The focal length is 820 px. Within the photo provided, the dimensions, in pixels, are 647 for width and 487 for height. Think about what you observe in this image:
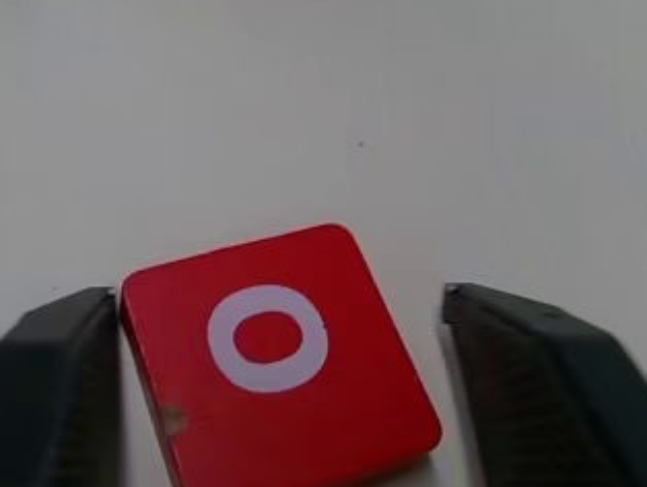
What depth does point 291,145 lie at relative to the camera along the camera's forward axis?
12.3 centimetres

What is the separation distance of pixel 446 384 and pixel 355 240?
22 mm

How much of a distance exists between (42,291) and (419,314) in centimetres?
5.0

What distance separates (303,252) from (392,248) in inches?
0.66

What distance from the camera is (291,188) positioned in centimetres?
11.8

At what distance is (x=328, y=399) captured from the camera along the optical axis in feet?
0.311

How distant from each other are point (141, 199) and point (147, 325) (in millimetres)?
23

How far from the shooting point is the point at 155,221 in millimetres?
109

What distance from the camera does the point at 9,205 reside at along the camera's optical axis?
4.15 inches

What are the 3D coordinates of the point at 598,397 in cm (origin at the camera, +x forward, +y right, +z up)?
(7.5, 2.4, -1.3)

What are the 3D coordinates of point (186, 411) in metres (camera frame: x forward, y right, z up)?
(0.091, -0.015, -0.019)

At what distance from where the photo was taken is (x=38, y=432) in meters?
0.067

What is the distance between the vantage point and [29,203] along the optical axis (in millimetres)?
109

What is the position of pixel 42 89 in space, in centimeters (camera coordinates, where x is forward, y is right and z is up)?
(12.0, -4.3, 2.4)

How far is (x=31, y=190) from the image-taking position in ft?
0.361

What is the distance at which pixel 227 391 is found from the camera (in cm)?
9.3

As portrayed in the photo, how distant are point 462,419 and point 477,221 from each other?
3.1 centimetres
